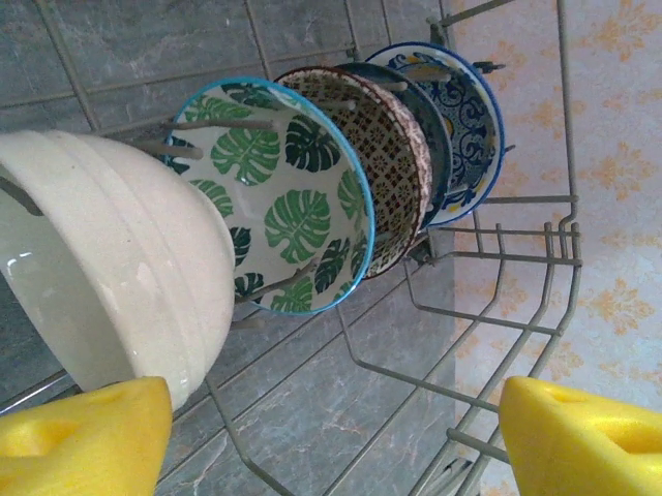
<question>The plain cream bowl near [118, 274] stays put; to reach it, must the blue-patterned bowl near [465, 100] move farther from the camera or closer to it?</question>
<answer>Closer.</answer>
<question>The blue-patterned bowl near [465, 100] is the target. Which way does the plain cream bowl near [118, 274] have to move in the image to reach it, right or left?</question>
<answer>Right.</answer>
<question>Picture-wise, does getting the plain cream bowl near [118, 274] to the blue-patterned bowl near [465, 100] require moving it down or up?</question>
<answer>Up.</answer>
